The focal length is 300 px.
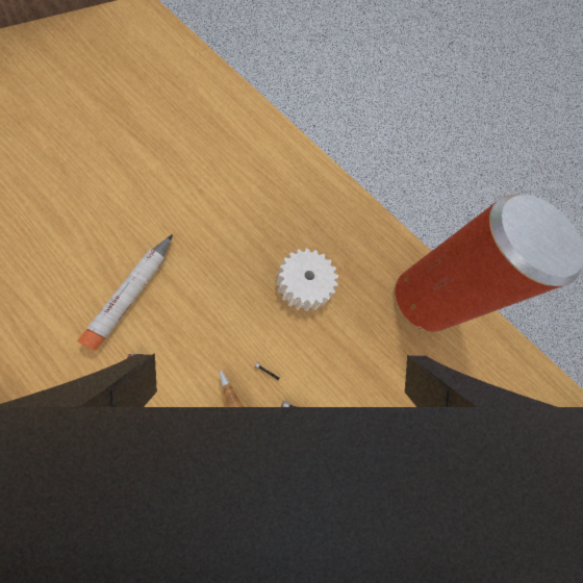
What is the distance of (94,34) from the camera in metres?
0.333

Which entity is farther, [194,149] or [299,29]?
[299,29]

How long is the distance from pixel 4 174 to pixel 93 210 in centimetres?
7.8

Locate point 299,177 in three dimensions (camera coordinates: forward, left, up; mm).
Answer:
(319, -8, 122)

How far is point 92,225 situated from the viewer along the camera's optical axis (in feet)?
0.831

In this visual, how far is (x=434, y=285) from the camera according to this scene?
0.232 metres

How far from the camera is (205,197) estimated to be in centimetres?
28.6

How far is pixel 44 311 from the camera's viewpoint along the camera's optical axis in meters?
0.222

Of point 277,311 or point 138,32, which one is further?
point 138,32

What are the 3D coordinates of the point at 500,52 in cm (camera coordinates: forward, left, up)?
(181.2, -126.5, 144.8)

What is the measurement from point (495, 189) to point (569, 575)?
166.1 centimetres

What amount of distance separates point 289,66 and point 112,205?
1456 millimetres

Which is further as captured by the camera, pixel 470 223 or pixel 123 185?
pixel 123 185

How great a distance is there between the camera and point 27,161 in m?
0.262

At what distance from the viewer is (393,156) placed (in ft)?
4.202

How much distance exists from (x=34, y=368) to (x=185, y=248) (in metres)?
0.137

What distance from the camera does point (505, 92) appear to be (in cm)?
165.9
